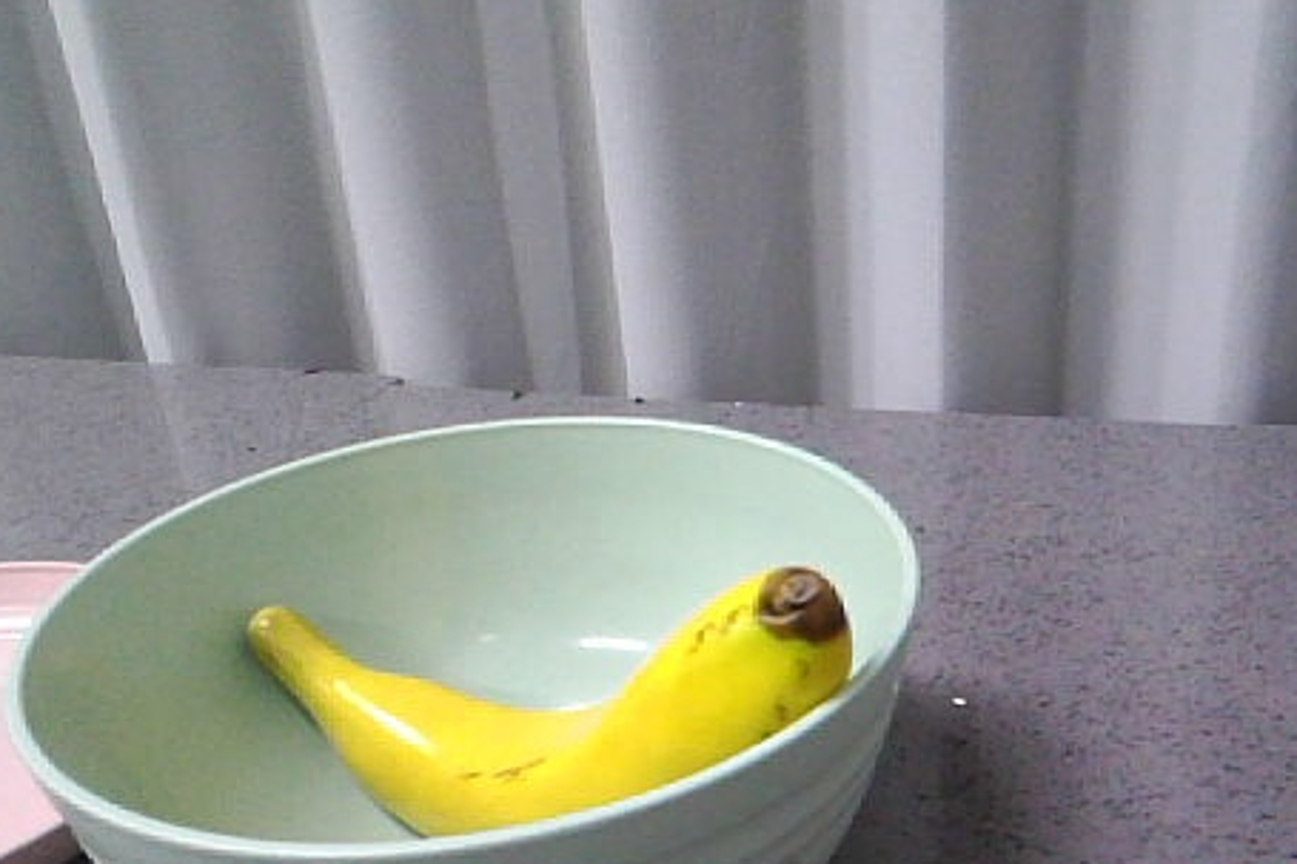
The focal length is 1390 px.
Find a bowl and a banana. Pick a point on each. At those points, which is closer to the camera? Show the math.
Bowl: pixel (508, 560), depth ≈ 40.8 cm
Banana: pixel (451, 759), depth ≈ 34.2 cm
Depths: 34.2 < 40.8
Closer: banana
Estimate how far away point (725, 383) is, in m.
0.712
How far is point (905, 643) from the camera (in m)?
0.289
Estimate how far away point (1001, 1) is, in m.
0.590
